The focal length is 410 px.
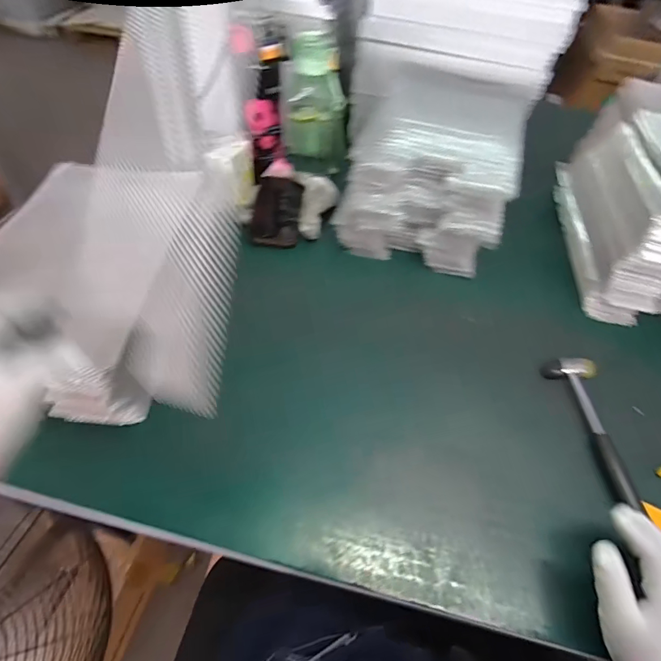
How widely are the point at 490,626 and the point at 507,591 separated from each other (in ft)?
0.111

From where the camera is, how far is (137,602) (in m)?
0.890

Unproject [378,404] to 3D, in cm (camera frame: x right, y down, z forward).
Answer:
(6.8, 10.6, 58.7)

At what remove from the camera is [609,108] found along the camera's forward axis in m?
0.683

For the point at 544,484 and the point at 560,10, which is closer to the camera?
the point at 544,484

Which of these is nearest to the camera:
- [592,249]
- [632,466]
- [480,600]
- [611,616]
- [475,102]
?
[611,616]

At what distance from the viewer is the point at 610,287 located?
57.3 centimetres

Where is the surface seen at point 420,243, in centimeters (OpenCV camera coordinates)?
(13.8, -13.4, 62.9)

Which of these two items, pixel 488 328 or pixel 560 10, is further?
pixel 560 10

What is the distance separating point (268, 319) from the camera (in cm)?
59.1

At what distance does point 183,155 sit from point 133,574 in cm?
86.1

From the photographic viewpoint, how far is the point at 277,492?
536 millimetres

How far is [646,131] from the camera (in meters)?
0.581

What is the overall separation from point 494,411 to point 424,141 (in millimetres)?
368

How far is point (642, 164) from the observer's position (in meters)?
0.560

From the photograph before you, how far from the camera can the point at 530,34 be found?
0.701 metres

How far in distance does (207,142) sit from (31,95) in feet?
5.371

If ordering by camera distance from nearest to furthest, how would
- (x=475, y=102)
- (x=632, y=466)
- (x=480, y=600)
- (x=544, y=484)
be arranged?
(x=480, y=600)
(x=544, y=484)
(x=632, y=466)
(x=475, y=102)

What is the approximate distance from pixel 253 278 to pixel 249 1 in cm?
43.8

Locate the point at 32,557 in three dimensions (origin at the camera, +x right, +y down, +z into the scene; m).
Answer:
(-0.500, 0.382, 0.691)

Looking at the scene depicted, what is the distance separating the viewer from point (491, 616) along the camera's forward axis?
370 mm

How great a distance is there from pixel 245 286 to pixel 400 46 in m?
0.562
